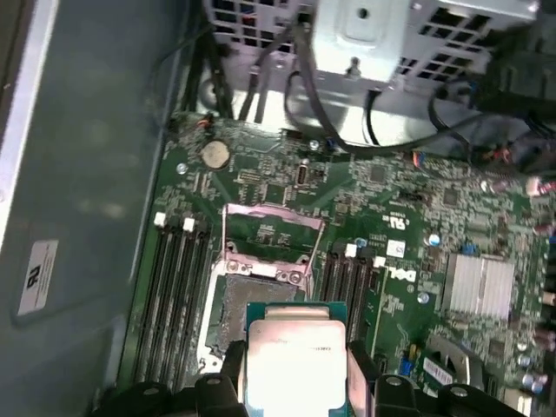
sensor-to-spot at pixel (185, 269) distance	25.3 cm
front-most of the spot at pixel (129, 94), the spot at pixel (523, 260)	the spot at pixel (129, 94)
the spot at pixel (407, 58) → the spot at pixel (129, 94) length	19.5 cm
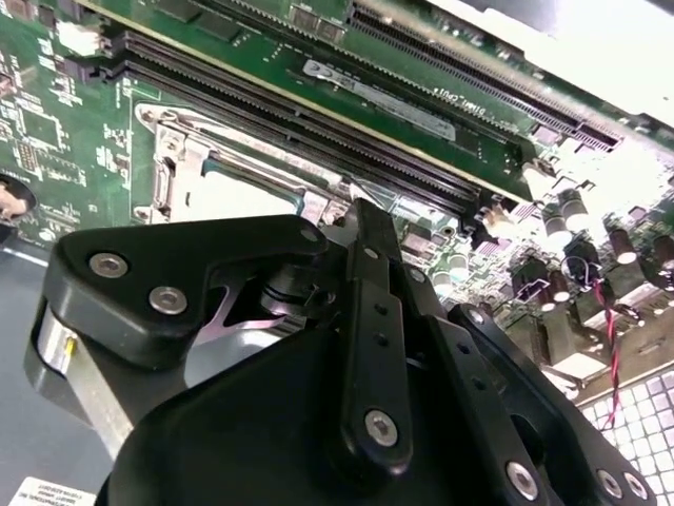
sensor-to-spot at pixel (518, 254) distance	17.5 cm
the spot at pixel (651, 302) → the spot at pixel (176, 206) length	19.6 cm
